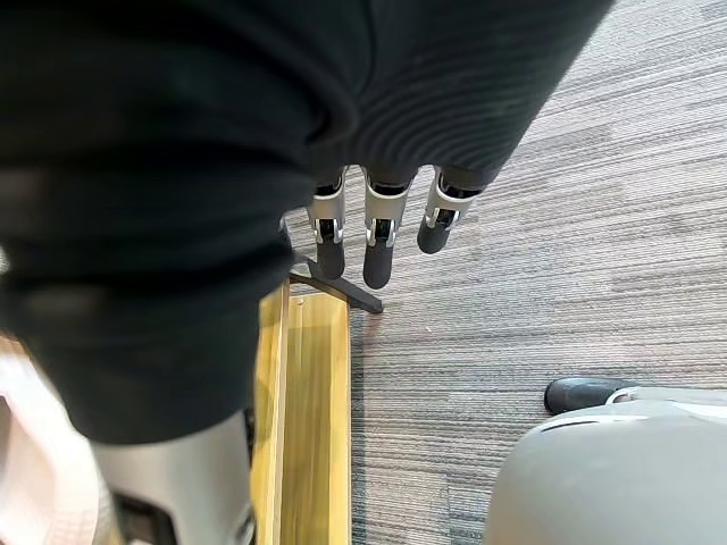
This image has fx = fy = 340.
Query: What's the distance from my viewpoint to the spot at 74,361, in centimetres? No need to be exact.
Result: 5 cm
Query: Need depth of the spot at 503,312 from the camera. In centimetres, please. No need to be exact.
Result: 55 cm
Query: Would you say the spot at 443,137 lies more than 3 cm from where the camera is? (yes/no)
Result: Yes
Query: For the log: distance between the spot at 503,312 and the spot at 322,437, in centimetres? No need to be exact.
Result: 34 cm
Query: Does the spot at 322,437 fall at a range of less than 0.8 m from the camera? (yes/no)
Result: Yes
